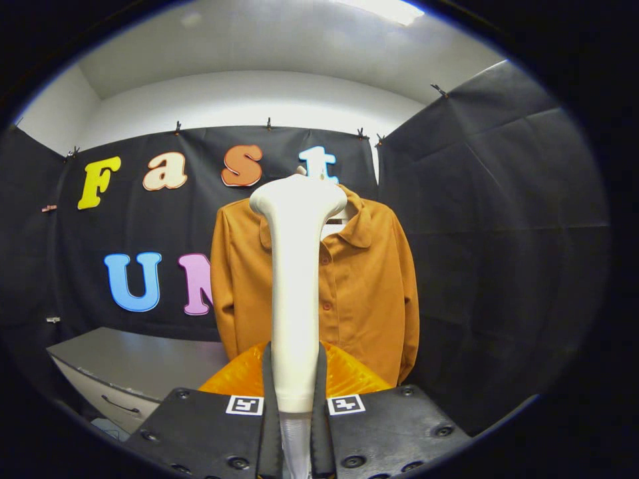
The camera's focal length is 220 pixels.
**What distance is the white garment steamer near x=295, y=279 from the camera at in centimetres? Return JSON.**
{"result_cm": 13.0}

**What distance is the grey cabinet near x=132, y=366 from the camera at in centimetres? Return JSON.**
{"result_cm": 26.0}

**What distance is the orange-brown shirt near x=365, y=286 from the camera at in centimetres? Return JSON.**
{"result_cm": 42.2}

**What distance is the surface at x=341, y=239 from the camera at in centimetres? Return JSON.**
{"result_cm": 42.7}

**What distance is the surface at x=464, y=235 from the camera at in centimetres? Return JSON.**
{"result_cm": 66.3}

